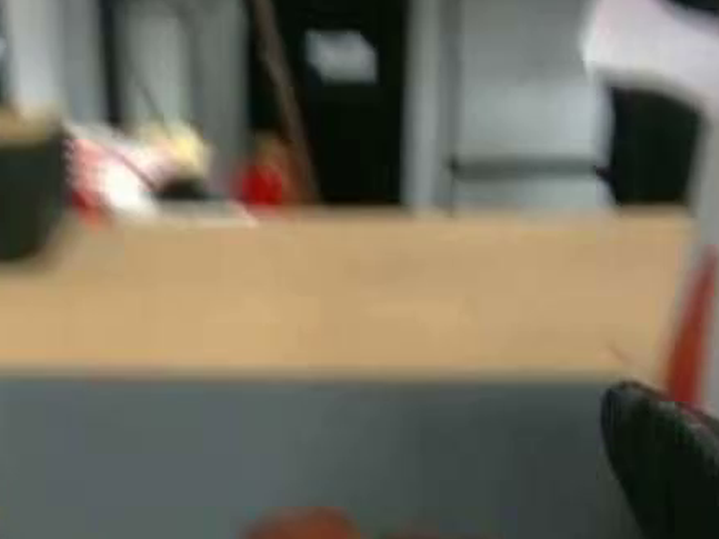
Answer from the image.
Prompt: What distance is the point at (531,48) from the camera at?
Response: 2.58 m or so.

Prompt: Is the gap between the camera and the point at (118,154) smaller than 2.3 m? Return a boolean.
Response: True

Prompt: Would you say the point at (438,15) or the point at (385,348) is farther from the camera?
Response: I think the point at (438,15).

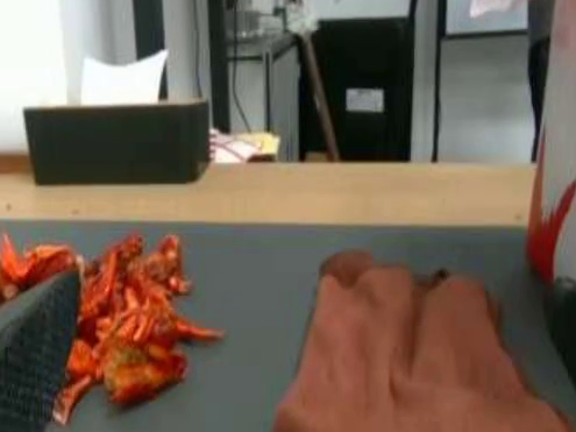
Prompt: What distance is the point at (503,40) from the camera at?
Response: 2.56 m or so.

Prompt: Is the gap between the camera and the point at (553,221) smaller than 0.2 m? Return a boolean.
Response: False

Prompt: Would you say the point at (140,209) or the point at (353,23) is farther from the camera?
Response: I think the point at (353,23).

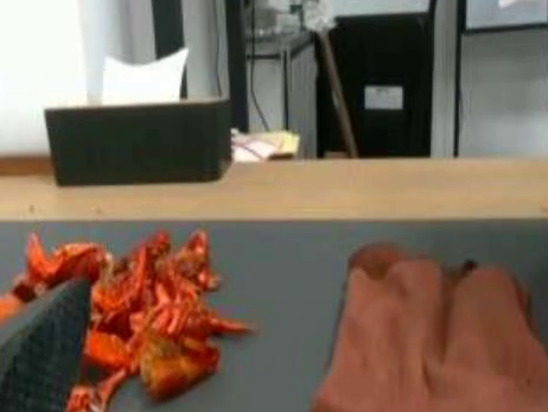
Prompt: What distance is the point at (510,26) from the camera at?
Response: 2.50 m or so.

Prompt: Is the gap between the camera and the point at (118,55) smaller than 2 m? Return a boolean.
Response: True

Prompt: Would you say the point at (392,381) or the point at (502,107) is farther from the camera?
Response: I think the point at (502,107).

